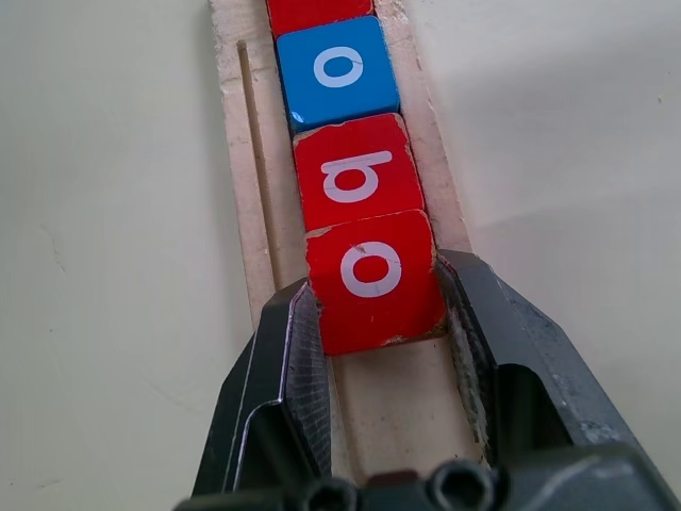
In this picture, how far from the camera is the point at (189, 259)? Report lengths in mm. Answer: 118 mm
Could you check if the point at (297, 117) is closer to the camera than 220 mm? Answer yes or no. Answer: yes
i need the depth for the point at (228, 246)
Report lengths in mm. Answer: 118 mm
whether the point at (151, 424) is farther from the viewer than the point at (500, 367)
Answer yes or no. Answer: yes
Give me the range from the camera to the point at (42, 269). Report lengths in mm. Answer: 119 mm
